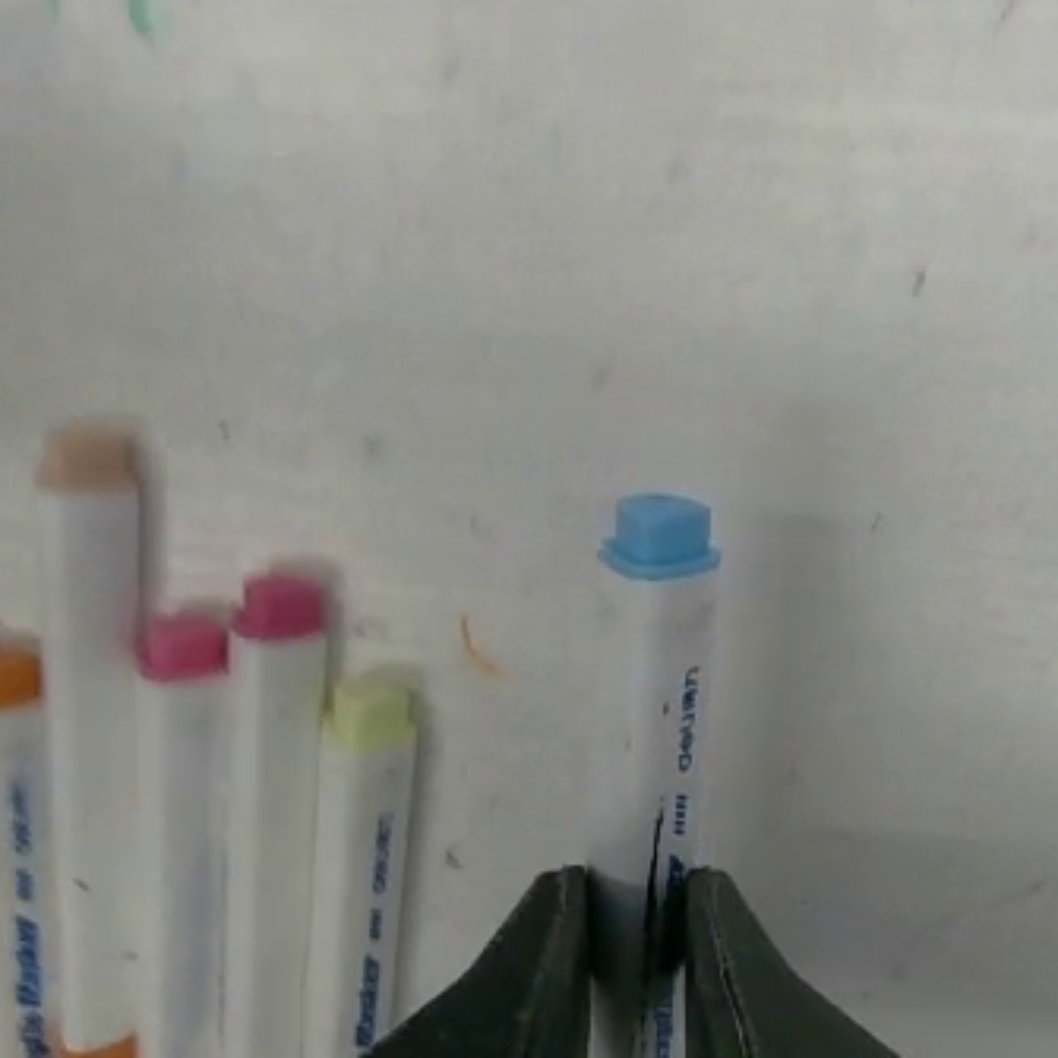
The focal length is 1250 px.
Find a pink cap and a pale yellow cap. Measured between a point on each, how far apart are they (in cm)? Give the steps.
Pink cap: at (282, 601), depth: about 16.8 cm
Pale yellow cap: at (374, 712), depth: about 17.0 cm
Gap across the image: about 1.9 cm
Depth gap = 17.0 - 16.8 = 0.2 cm
Straight-line distance = sqrt(gap across the image^2 + depth gap^2) = sqrt(1.9^2 + 0.2^2) = 1.9 cm
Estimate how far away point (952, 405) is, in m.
0.15
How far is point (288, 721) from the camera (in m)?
0.17
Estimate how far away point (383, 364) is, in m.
0.16
